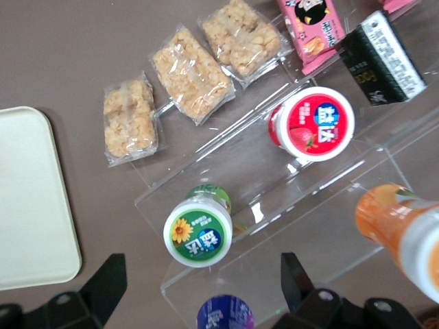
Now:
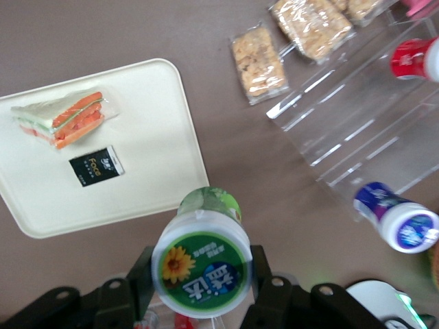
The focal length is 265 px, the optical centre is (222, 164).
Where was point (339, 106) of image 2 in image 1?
[242, 177]
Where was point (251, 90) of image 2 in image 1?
[111, 148]
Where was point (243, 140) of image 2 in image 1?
[124, 208]
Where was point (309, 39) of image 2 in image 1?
[186, 94]
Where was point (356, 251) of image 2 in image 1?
out of view
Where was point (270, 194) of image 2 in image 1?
[158, 280]
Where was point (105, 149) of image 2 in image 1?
out of view
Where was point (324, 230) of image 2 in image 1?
out of view
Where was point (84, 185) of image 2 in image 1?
out of view
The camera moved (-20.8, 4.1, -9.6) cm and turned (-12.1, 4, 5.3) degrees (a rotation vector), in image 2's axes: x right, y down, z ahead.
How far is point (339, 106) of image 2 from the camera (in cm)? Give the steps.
In image 1: (242, 177)
Lens distortion: small
Corrected for the turn = (242, 177) rotated by (12.1, -4, -5.3) degrees = (222, 120)
Shift in x = 222 - 339 = -117 px
Pixels from centre = 222 - 222 = 0 px
Depth = (focal length · move right - pixels from centre · move ahead) / shift = (265 · (-20.8) - 0 · (-9.6)) / (-117) = (-5512 - 0) / (-117) = -5512 / (-117) = 47.1 cm
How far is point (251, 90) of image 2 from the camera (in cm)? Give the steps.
In image 1: (111, 148)
Lens distortion: small
Corrected for the turn = (111, 148) rotated by (12.1, -4, -5.3) degrees = (81, 101)
Shift in x = 81 - 251 = -170 px
Pixels from centre = 81 - 222 = -141 px
Depth = (focal length · move right - pixels from centre · move ahead) / shift = (265 · (-20.8) - (-141) · (-9.6)) / (-170) = (-5512 - 1353.6) / (-170) = -6865.6 / (-170) = 40.4 cm
